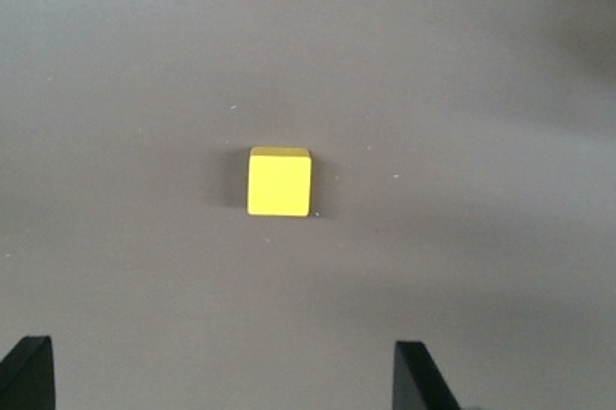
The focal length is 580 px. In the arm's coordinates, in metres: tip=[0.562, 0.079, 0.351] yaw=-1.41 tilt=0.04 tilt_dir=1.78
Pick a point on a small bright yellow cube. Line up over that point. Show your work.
Small bright yellow cube: pixel (279, 183)
Going straight down, the gripper lands at: (266, 174)
Error right in the picture ≈ 0.010 m
Error up in the picture ≈ -0.007 m
Picture right, in the arm's axes = (cos(yaw), sin(yaw)) = (cos(-1.41), sin(-1.41)) = (0.160, -0.987)
Picture up, in the arm's axes = (-sin(yaw), cos(yaw)) = (0.987, 0.160)
Move = error right * picture right + error up * picture up = 0.010 * (0.160, -0.987) + (-0.007) * (0.987, 0.160) = (-0.005, -0.011) m
New position = tip + move = (0.562, 0.079) + (-0.005, -0.011) = (0.557, 0.068) m
Distance to move = sqrt((-0.005)^2 + (-0.011)^2) = 0.012 m
Lined up already (within 0.02 m)? 0.012 < 0.02, so yes
